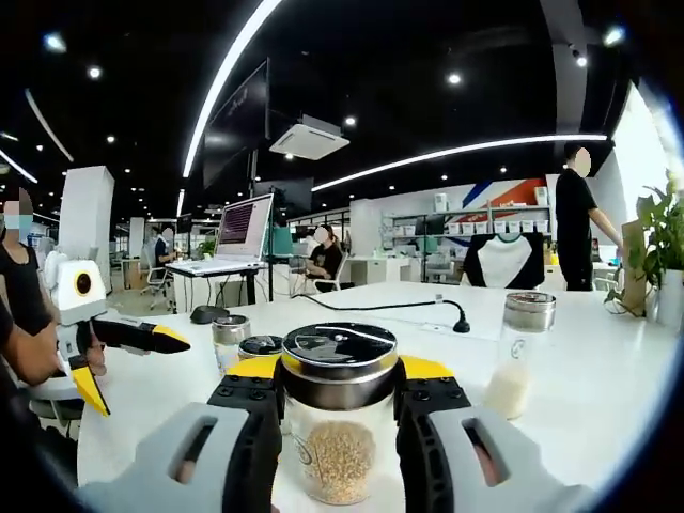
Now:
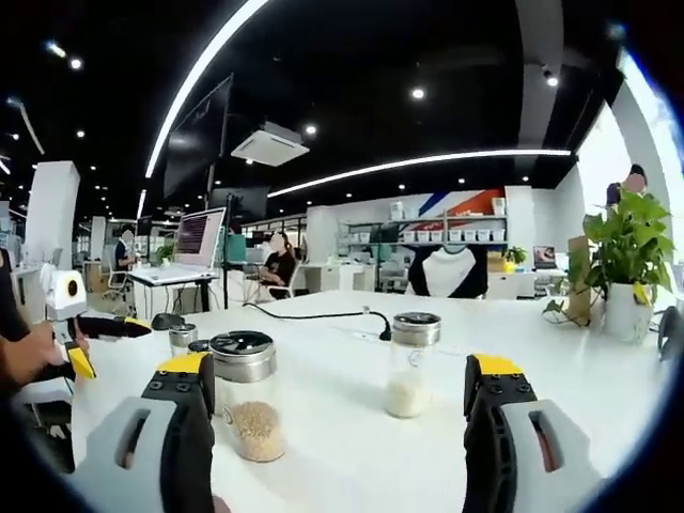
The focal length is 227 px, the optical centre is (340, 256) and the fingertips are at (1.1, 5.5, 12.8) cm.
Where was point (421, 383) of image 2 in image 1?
[531, 375]
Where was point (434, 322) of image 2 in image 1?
[550, 301]
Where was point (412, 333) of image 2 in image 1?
[529, 314]
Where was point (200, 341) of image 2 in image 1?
[256, 339]
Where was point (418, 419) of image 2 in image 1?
[520, 420]
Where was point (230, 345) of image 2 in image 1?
[322, 346]
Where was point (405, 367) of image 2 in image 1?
[507, 359]
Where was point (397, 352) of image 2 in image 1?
[506, 338]
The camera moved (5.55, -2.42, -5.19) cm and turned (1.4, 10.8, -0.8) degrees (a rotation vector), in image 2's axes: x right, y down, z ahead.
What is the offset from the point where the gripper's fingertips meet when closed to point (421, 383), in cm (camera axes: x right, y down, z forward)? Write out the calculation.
In image 1: (531, 375)
Lens distortion: too large to triangulate
Depth ≈ 20.3 cm
Right of the camera ≈ 8.7 cm
Down from the camera ≈ 13.5 cm
Offset = (right, down, depth) - fingertips = (8.7, 13.5, 20.3) - (1.1, 5.5, 12.8) = (7.6, 8.0, 7.5) cm
Would closing now pinch that exact spot? no
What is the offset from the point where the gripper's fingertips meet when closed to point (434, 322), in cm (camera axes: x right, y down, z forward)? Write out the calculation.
In image 1: (550, 301)
Lens distortion: too large to triangulate
Depth ≈ 20.7 cm
Right of the camera ≈ 9.5 cm
Down from the camera ≈ 6.7 cm
Offset = (right, down, depth) - fingertips = (9.5, 6.7, 20.7) - (1.1, 5.5, 12.8) = (8.4, 1.2, 7.9) cm
Would closing now pinch that exact spot? no
